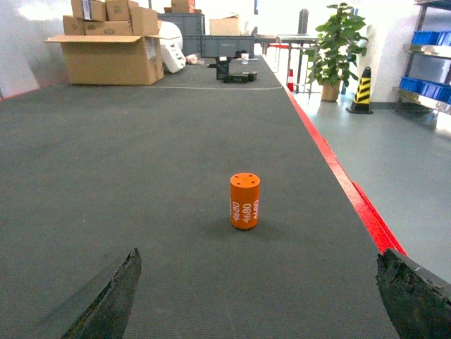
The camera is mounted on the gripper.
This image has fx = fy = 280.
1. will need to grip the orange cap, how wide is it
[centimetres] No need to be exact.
4 cm
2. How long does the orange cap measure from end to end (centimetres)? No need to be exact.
9 cm
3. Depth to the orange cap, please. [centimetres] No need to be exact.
42 cm
